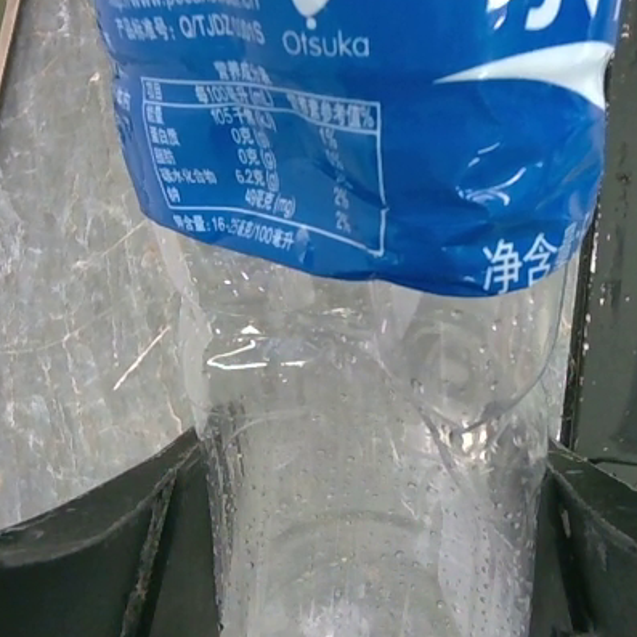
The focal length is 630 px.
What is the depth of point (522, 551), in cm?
10.4
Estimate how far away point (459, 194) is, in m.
0.06
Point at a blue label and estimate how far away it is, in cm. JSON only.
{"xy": [336, 114], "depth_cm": 6.2}
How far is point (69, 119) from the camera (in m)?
0.49
